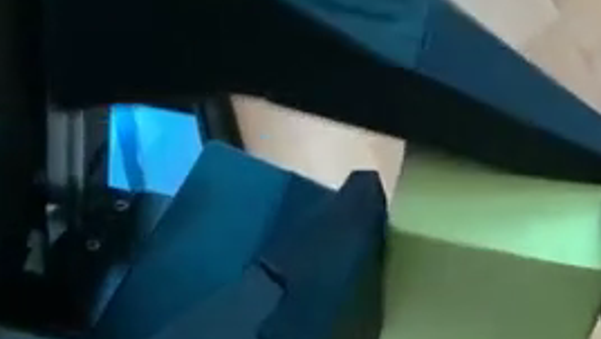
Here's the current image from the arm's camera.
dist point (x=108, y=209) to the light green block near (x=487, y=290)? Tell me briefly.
Looks like 7.3 cm.
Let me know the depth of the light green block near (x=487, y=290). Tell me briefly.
Around 9.4 cm.
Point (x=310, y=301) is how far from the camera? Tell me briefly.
The depth is 7.0 cm.
